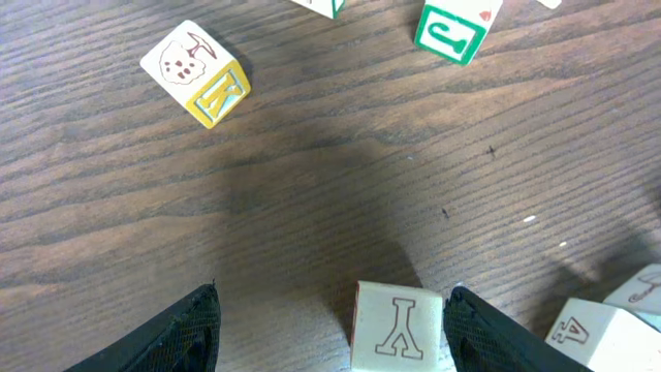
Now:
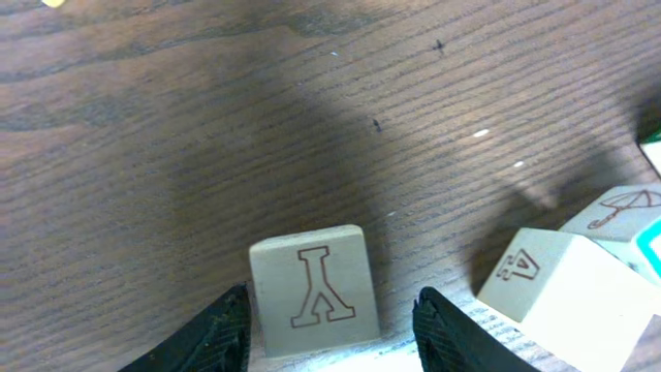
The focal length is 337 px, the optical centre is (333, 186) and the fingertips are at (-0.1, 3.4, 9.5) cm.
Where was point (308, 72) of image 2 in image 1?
[390, 172]
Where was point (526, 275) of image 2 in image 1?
[577, 339]
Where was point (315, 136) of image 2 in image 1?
[398, 222]
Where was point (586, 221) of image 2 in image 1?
[626, 294]
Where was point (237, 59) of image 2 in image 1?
[337, 163]
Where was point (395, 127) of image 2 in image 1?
[459, 214]
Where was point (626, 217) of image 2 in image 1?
[660, 294]
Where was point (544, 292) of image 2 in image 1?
[595, 354]
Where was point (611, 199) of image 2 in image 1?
[648, 276]
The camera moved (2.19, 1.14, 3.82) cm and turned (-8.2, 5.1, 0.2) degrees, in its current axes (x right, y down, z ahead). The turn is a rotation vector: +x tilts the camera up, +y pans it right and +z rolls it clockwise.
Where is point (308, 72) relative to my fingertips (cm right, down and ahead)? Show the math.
Match in image 1: (390, 172)
Lens distortion: small
With the camera's turn undone = (390, 172) rotated by (8.2, -5.1, -0.2) degrees = (360, 123)
Parallax in x = 360 - 308 = 52 px
Pixels from centre = 360 - 333 = 27 px
Depth = (focal length × move right - pixels from centre × move ahead) / parallax = (337 × 2.19 - 27 × 3.82) / 52 = (738.03 - 103.14) / 52 = 634.89 / 52 = 12.2 cm
Right of the camera = (x - centre x) × depth / focal length = (308 - 333) × 12.2 / 337 = -0.9 cm
Down from the camera = (y - centre y) × depth / focal length = (72 - 186) × 12.2 / 337 = -4.1 cm
Offset = (right, down, depth) - fingertips = (-0.9, -4.1, 12.2) - (-0.1, 3.4, 9.5) = (-0.8, -7.5, 2.7) cm
Between the fingers? no
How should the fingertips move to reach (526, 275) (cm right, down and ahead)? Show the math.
Match in image 1: (577, 339)
Lens distortion: small
With the camera's turn undone = (577, 339) rotated by (8.2, -5.1, -0.2) degrees = (524, 277)
Parallax in x = 524 - 526 = -2 px, too small to triangulate
Depth ≈ 10.0 cm
Right of the camera = (x - centre x) × depth / focal length = (526 - 333) × 10.0 / 337 = 5.7 cm
Down from the camera = (y - centre y) × depth / focal length = (275 - 186) × 10.0 / 337 = 2.6 cm
Offset = (right, down, depth) - fingertips = (5.7, 2.6, 10.0) - (-0.1, 3.4, 9.5) = (5.8, -0.8, 0.5) cm
Between the fingers? no
